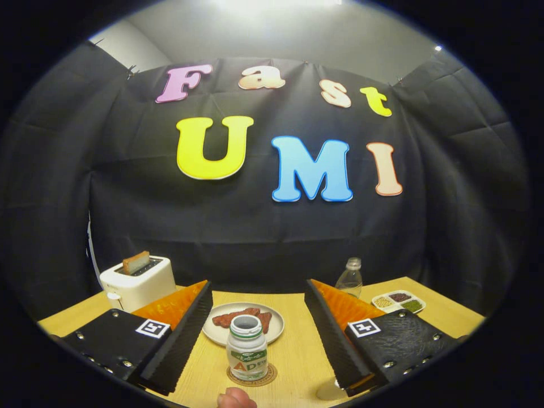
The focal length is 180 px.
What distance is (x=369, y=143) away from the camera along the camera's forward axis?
2.262 feet

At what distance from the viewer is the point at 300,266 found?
65.1 cm

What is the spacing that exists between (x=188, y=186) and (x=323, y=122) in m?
0.606

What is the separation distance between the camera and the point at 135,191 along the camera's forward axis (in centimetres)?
57.8

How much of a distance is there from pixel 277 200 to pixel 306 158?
0.211 m

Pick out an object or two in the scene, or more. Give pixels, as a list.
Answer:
- table (297,352)
- small white bottle (246,347)
- round coaster (272,376)

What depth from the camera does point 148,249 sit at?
588 mm

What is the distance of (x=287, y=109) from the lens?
0.655 meters

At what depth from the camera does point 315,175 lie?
0.659m

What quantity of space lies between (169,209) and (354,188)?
2.359ft

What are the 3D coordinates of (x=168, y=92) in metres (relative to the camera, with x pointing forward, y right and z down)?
(0.594, -0.482, -0.613)

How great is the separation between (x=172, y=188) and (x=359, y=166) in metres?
0.741

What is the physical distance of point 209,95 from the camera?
0.621m

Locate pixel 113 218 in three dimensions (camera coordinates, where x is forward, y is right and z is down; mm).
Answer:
(560, -680, 69)

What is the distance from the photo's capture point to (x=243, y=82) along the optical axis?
63.7cm
